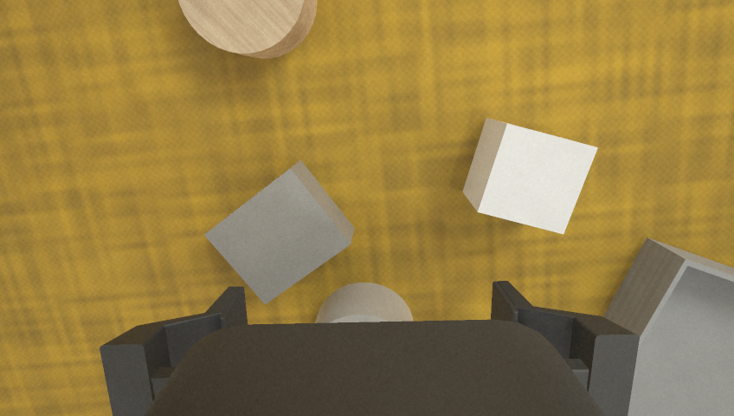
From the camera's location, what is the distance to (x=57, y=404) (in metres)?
0.22

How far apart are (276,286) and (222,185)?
0.163ft

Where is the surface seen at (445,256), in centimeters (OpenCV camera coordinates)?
(3.4, 2.1, 19.1)

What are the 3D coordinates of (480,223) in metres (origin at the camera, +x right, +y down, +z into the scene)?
(0.048, 0.006, 0.186)

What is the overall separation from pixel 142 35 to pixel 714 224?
0.24m

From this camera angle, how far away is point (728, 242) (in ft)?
0.60

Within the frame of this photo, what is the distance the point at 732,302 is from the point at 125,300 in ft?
0.88

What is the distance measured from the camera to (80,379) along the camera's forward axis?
216mm

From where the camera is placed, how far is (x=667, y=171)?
0.18 meters

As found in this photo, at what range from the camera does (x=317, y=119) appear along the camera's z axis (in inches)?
7.00

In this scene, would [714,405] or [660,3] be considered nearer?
[660,3]

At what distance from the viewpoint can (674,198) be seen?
0.18 metres

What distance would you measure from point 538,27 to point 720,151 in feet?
0.29

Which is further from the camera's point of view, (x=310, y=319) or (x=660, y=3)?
(x=310, y=319)

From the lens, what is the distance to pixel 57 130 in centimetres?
18.4

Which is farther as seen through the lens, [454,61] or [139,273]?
[139,273]

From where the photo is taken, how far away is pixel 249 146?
18.2 centimetres
